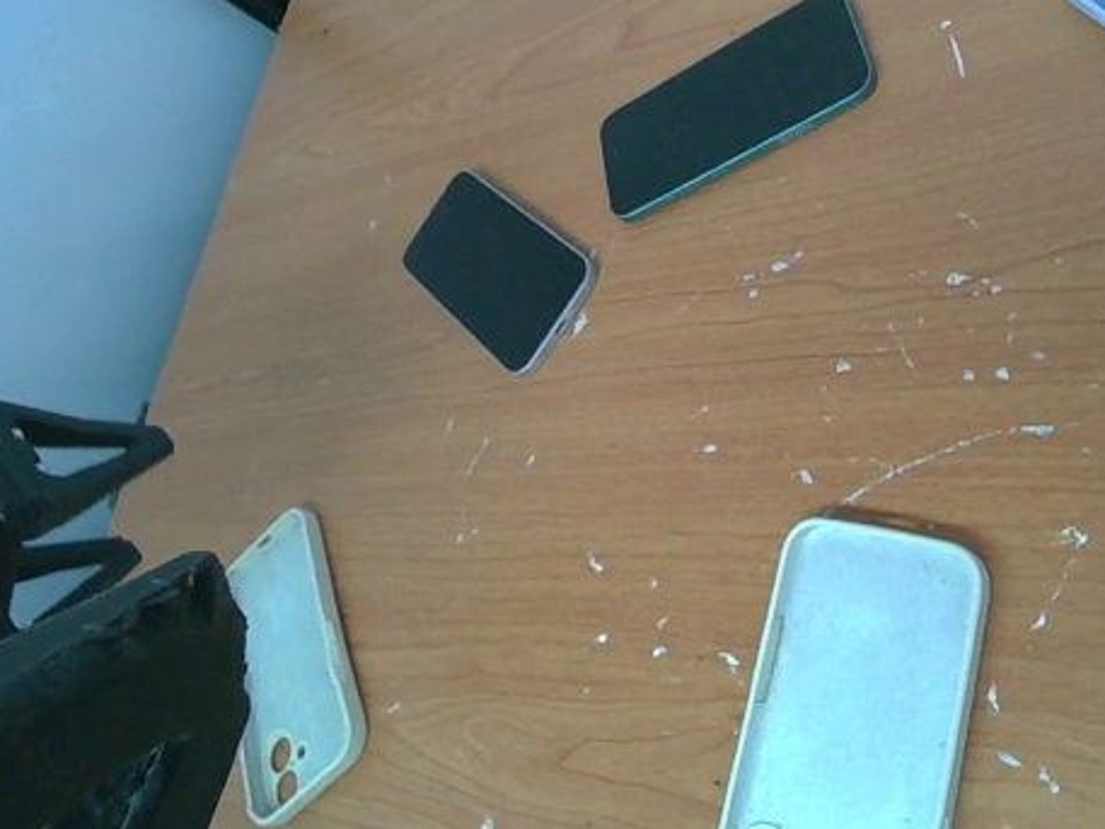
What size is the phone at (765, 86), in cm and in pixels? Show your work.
True span ~ 14.7 cm
Opposite edges: (605, 175), (861, 34)
Span in the image = sqrt((861 - 605)**2 + (175 - 34)**2) = 292 px
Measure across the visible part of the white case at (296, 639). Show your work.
True span ~ 15.7 cm
Opposite edges: (288, 511), (307, 803)
Span in the image = sqrt((307 - 288)**2 + (803 - 511)**2) = 293 px
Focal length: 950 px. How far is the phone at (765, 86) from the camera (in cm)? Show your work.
Distance = focal length * true span / span in the image = 950 * 14.7 / 292 = 47.8 cm
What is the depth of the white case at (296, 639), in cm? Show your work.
Distance = focal length * true span / span in the image = 950 * 15.7 / 293 = 50.9 cm
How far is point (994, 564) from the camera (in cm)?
31.8
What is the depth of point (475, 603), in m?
0.444
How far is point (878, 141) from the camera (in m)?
0.414
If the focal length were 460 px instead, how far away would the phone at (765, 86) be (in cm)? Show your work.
Distance = focal length * true span / span in the image = 460 * 14.7 / 292 = 23.2 cm
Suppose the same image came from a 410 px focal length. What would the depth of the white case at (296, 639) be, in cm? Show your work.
Distance = focal length * true span / span in the image = 410 * 15.7 / 293 = 22.0 cm
